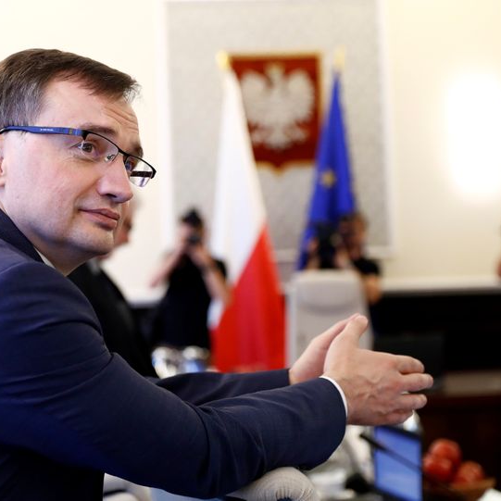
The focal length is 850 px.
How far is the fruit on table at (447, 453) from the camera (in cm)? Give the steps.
Edge pixels: (430, 444), (461, 458)
Actual size ≈ 7.5 cm
Size in the image = √((461 − 430)² + (458 − 444)²) = 34 px
Distance from the camera = focal length × actual size ÷ size in the image = 850 × 7.5 ÷ 34 = 187.5 cm
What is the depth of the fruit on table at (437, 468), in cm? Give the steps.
Edge pixels: (422, 468), (455, 468)
Actual size ≈ 7.1 cm
Size in the image = 455 − 422 = 33 px
Distance from the camera = focal length × actual size ÷ size in the image = 850 × 7.1 ÷ 33 = 182.9 cm
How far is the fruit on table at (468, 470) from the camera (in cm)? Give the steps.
Edge pixels: (453, 475), (485, 475)
Actual size ≈ 6.7 cm
Size in the image = 485 − 453 = 32 px
Distance from the camera = focal length × actual size ÷ size in the image = 850 × 6.7 ÷ 32 = 178.0 cm
